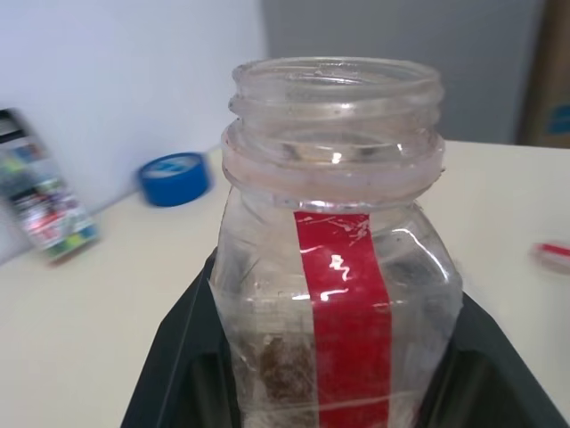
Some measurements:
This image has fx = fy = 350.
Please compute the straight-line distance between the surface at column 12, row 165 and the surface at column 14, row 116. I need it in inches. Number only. 2.6
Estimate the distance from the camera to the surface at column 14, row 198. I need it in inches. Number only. 16.8
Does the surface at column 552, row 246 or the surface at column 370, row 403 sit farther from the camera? surface at column 552, row 246
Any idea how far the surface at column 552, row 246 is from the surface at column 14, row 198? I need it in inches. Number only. 24.0
